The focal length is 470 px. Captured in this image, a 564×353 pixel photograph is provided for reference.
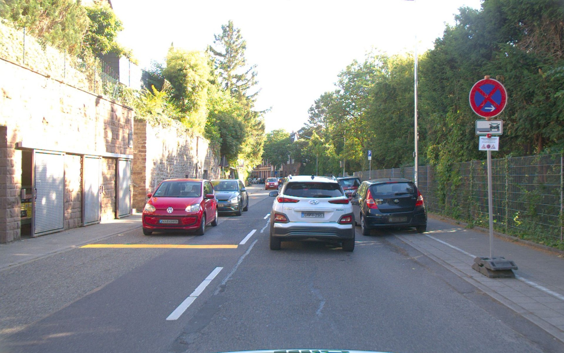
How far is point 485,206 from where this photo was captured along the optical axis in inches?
606

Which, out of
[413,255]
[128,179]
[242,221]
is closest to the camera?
[413,255]

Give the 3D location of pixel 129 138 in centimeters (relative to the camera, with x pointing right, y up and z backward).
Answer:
(-593, 127, -1793)

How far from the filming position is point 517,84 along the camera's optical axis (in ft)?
36.4

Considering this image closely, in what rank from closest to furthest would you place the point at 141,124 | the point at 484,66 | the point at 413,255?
the point at 413,255
the point at 484,66
the point at 141,124

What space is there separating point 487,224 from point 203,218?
7.83 meters

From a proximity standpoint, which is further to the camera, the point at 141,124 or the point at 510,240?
the point at 141,124

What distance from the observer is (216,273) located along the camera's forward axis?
7471 mm

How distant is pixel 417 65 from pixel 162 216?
12674 millimetres

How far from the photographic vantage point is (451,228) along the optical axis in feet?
44.2

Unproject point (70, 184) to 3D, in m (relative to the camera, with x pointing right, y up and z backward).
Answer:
(-6.08, -0.29, -13.34)

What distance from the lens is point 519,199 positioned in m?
11.3

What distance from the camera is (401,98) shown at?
27667 millimetres

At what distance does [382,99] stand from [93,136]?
1901 centimetres

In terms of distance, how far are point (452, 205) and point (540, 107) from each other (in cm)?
664

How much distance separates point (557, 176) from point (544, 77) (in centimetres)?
204

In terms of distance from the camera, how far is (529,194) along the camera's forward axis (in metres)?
10.9

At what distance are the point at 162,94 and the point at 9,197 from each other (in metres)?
12.0

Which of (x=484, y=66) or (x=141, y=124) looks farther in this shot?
(x=141, y=124)

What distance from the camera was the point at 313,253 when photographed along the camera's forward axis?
9571 mm

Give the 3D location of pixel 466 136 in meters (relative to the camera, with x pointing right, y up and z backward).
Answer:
(5.63, 1.12, -14.88)

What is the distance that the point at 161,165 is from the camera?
70.5 feet

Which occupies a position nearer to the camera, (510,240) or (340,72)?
(510,240)
